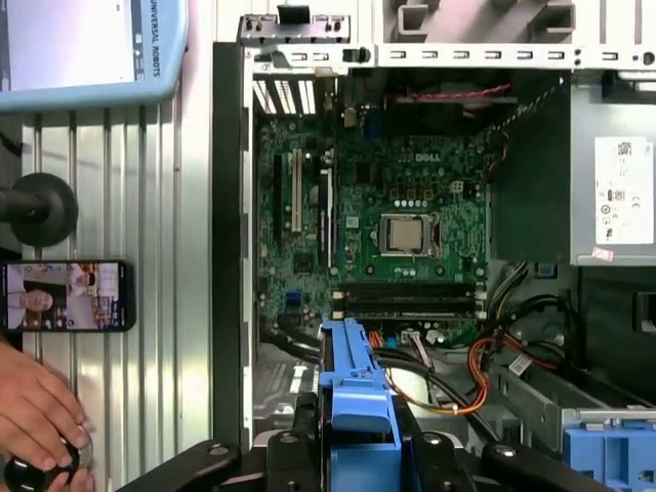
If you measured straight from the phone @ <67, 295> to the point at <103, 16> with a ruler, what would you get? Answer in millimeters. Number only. 299
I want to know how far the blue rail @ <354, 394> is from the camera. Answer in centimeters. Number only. 13.0
